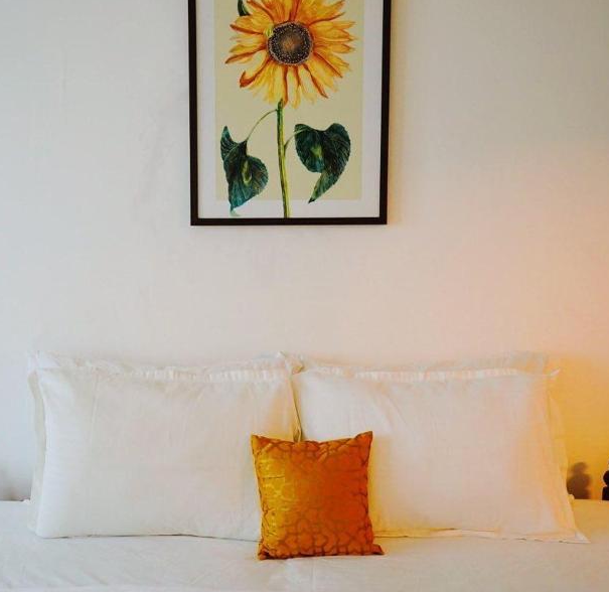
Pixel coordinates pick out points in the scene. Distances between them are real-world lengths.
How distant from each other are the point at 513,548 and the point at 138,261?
1408mm

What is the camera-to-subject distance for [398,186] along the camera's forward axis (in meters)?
2.21

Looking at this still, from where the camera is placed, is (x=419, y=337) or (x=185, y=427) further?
(x=419, y=337)

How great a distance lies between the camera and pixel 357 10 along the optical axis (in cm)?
213

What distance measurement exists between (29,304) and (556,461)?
5.62 feet

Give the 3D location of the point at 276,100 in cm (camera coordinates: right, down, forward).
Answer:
(-9, -61, 216)

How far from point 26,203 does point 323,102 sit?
1001mm

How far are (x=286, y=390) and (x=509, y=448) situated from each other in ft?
2.15

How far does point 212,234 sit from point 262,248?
166 mm

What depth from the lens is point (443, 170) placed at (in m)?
2.20

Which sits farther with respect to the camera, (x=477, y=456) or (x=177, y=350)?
(x=177, y=350)

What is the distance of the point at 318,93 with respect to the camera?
84.9 inches

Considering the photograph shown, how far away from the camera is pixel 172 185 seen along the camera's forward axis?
86.5 inches

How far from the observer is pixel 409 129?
2.19m

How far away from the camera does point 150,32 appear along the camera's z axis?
215 cm

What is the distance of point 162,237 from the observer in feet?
7.25

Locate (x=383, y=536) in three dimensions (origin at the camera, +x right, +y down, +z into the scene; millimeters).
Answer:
(218, 666, 1875)

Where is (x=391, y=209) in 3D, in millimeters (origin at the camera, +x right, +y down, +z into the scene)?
(279, -277, 2217)

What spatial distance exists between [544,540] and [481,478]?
0.76 feet

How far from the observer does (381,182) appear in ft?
7.15

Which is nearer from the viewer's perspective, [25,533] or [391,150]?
[25,533]
